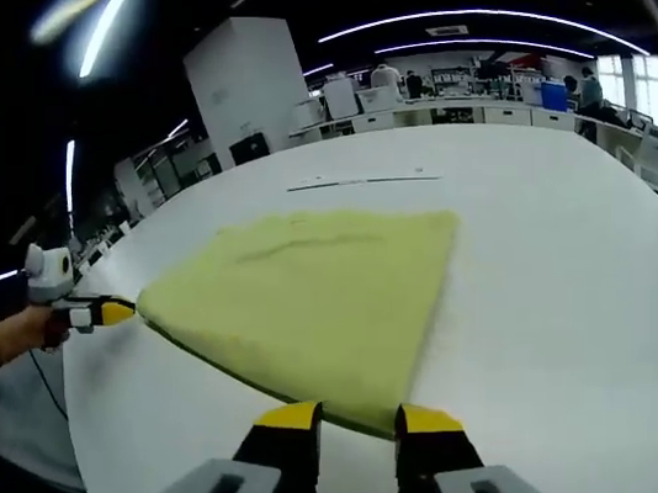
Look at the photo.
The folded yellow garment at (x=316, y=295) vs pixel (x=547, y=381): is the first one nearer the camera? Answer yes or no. no
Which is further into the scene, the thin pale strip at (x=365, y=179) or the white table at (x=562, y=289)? thin pale strip
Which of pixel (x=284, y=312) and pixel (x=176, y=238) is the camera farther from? pixel (x=176, y=238)
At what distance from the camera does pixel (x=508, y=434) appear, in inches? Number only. 2.9
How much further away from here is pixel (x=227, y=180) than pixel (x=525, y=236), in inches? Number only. 32.4
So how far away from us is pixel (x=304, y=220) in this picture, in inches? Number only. 13.2
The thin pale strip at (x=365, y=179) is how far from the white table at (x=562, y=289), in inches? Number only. 13.7
